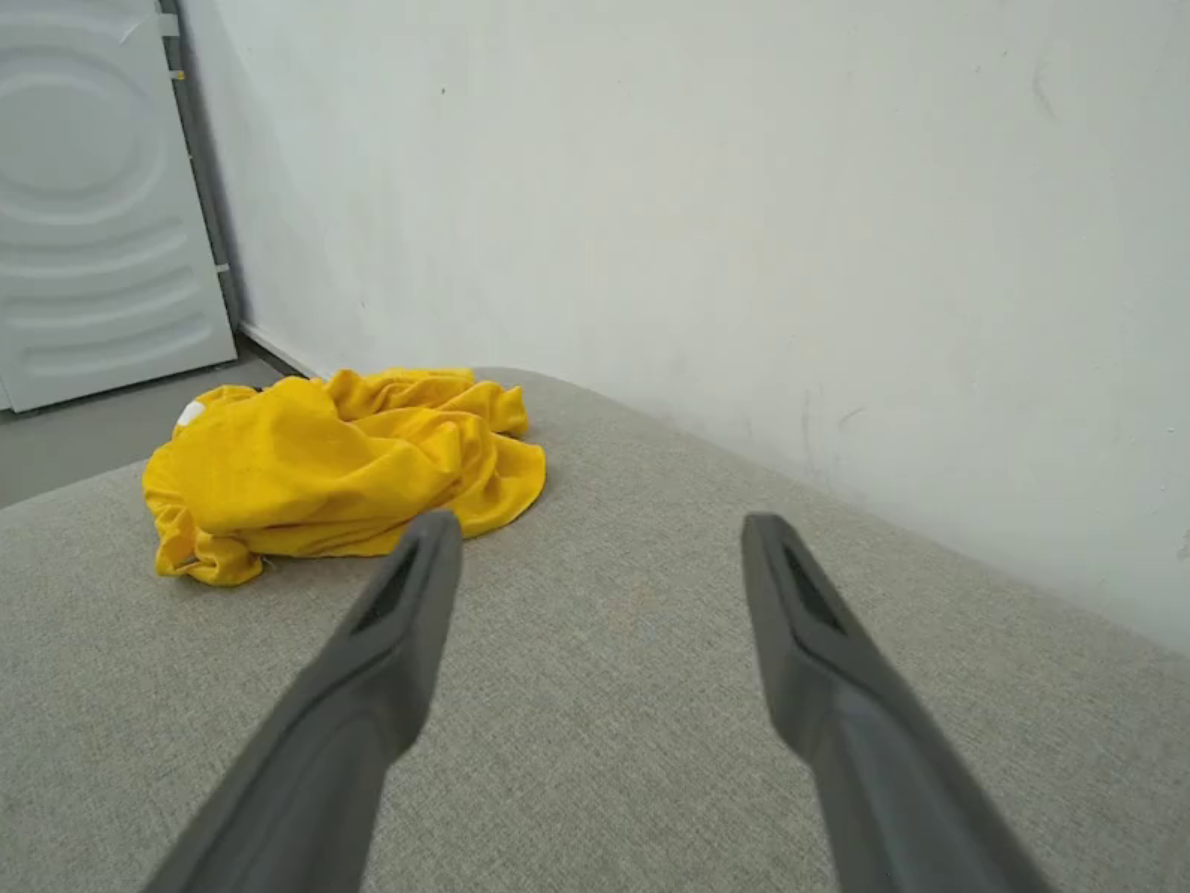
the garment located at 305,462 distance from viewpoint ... 342 mm.
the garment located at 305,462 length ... 224 mm.
